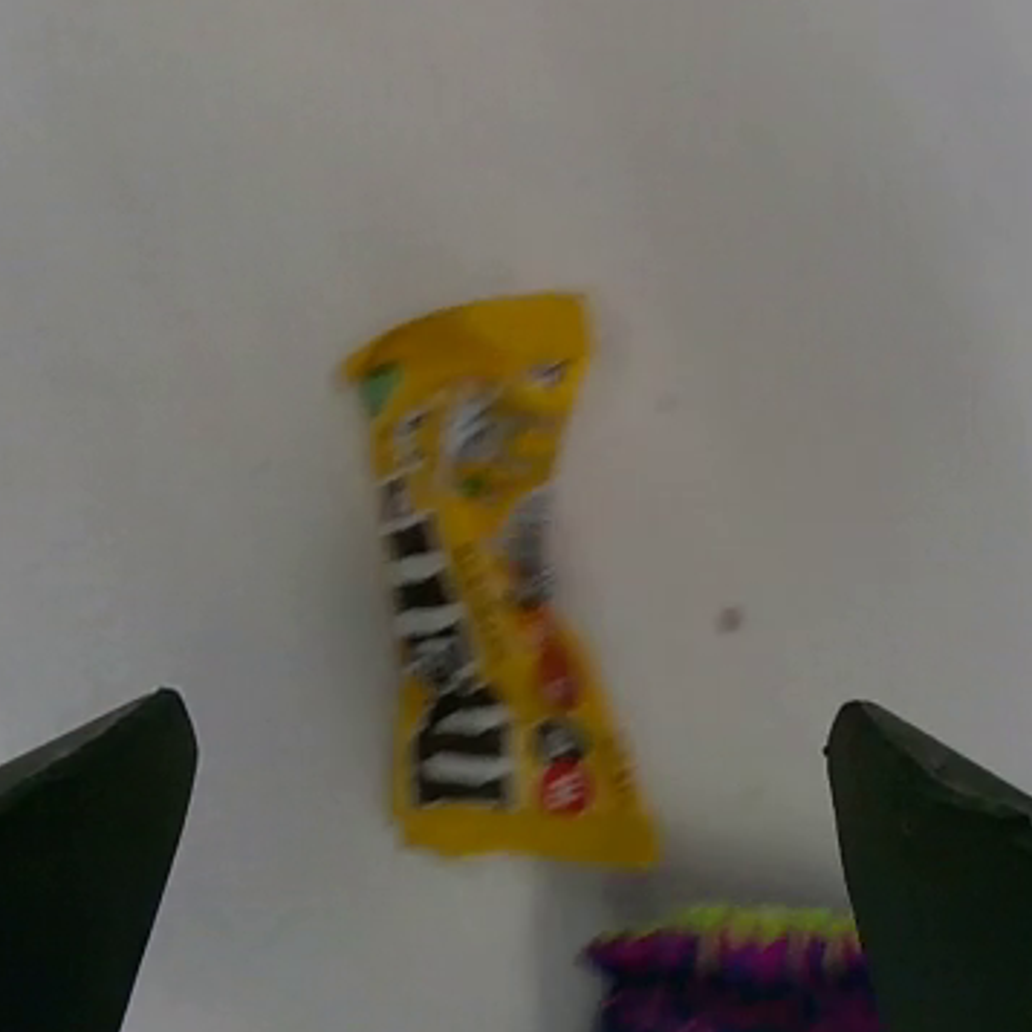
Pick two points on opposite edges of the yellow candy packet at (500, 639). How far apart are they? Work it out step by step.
Physical size: about 11.9 cm
Edge pixels: (455, 308), (529, 852)
Size in the image = sqrt((529 - 455)^2 + (852 - 308)^2) = 549 px
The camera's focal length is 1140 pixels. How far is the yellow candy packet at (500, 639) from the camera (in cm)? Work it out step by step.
Distance = focal length * physical size / size in the image = 1140 * 11.9 / 549 = 24.7 cm
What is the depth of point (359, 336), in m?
0.26
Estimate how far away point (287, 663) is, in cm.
26.3
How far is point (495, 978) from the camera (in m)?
0.27
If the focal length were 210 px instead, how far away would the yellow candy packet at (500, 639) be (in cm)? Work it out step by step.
Distance = focal length * physical size / size in the image = 210 * 11.9 / 549 = 4.6 cm
